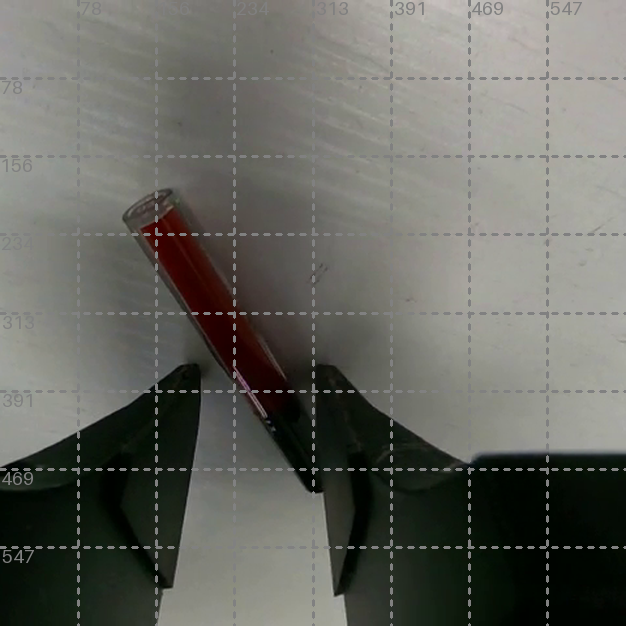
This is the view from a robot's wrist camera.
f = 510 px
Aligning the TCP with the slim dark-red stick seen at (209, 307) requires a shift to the left.
